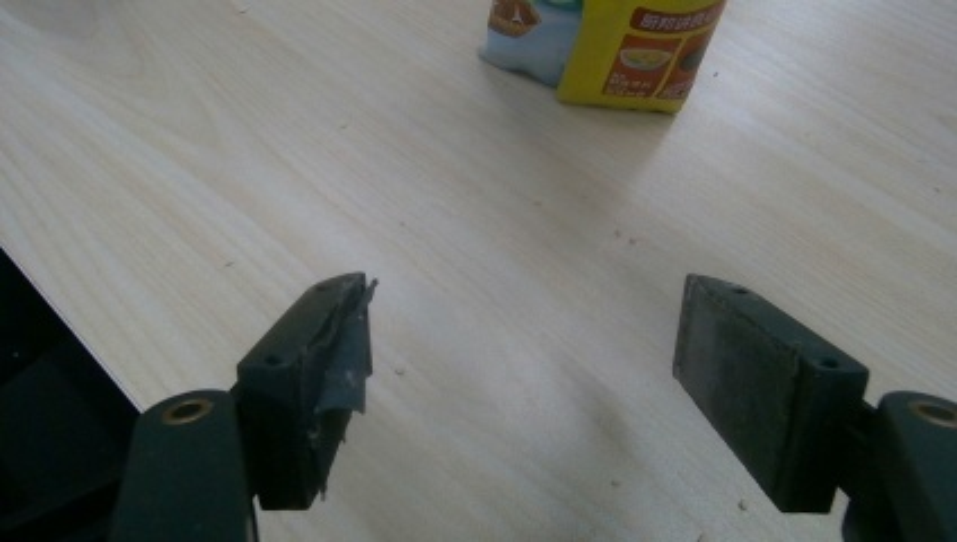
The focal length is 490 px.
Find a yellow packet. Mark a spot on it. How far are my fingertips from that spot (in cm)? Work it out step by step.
Where the fingertips would meet: at (516, 299), depth ~ 11.2 cm
Yellow packet: at (642, 39), depth ~ 14.2 cm
Forward = object depth - fingertip depth = 14.2 - 11.2 = 3.0 cm
Right of the fingertips ~ 3.9 cm
Down from the fingertips ~ -7.4 cm
Distance = sqrt(forward**2 + right**2 + down**2) = sqrt(3.0**2 + 3.9**2 + (-7.4)**2) = 8.9 cm
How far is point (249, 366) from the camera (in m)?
0.064
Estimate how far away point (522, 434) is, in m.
0.121
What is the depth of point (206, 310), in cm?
13.2
